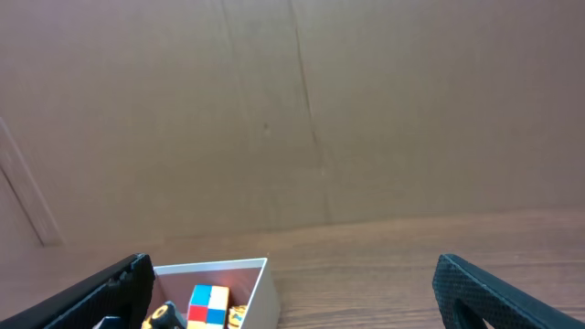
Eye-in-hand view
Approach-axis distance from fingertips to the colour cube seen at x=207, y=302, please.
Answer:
Roughly 8.8 in ahead of the tips.
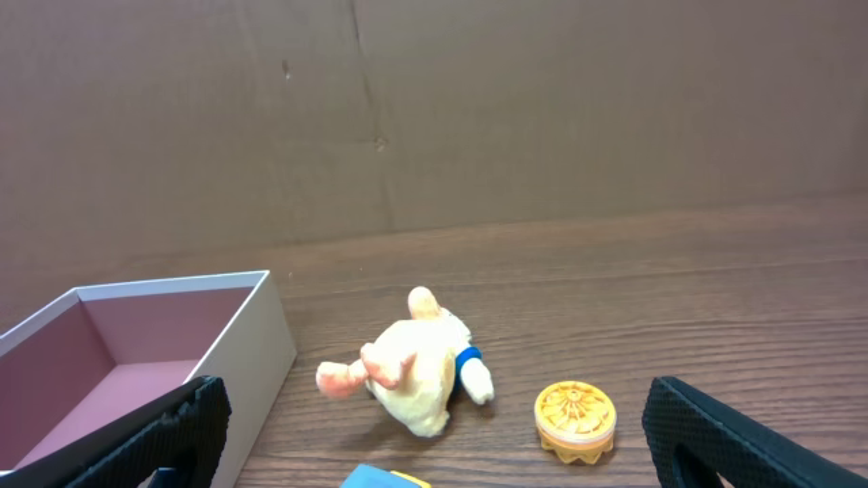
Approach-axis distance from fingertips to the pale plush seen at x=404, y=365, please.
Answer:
Roughly 5.9 in ahead of the tips.
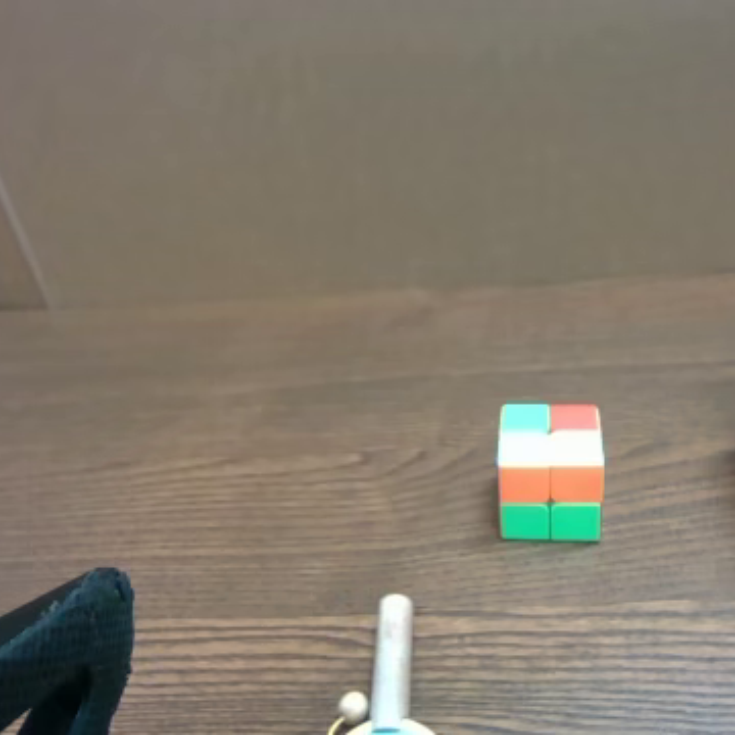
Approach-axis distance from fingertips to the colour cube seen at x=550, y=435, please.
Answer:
Roughly 8.0 in ahead of the tips.
